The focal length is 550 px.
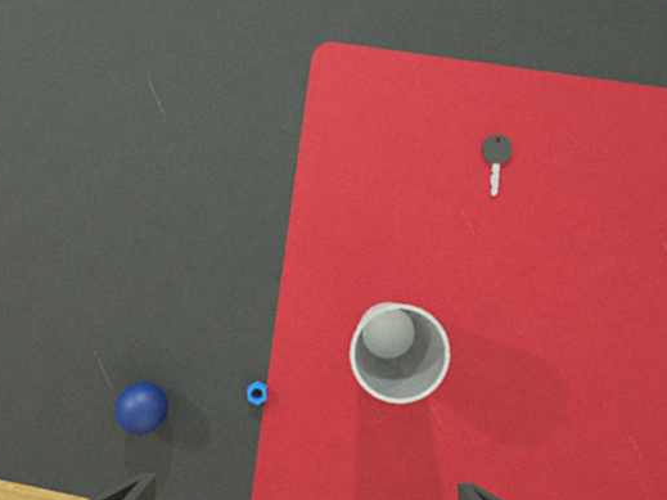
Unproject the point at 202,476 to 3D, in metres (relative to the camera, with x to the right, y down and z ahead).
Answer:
(-0.117, 0.201, 0.491)

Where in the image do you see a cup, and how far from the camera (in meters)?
(399,352), 0.483 meters

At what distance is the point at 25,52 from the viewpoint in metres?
0.47

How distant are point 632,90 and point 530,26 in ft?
0.34

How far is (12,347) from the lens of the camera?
48.1 centimetres

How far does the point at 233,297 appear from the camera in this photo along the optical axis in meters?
0.48

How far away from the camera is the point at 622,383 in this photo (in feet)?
1.61

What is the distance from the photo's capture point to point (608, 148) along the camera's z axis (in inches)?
18.86

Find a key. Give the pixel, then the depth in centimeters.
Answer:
[496, 156], 47.5 centimeters

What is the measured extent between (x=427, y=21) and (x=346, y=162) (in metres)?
0.14

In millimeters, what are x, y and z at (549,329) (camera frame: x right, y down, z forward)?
(189, 70, 488)

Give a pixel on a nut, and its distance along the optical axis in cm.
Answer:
(257, 399), 48.2 cm

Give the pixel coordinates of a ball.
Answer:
(142, 408)

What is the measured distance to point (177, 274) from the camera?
48.0 centimetres

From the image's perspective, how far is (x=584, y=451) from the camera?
495mm

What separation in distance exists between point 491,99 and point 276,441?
35.4 centimetres

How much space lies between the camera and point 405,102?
47.3cm
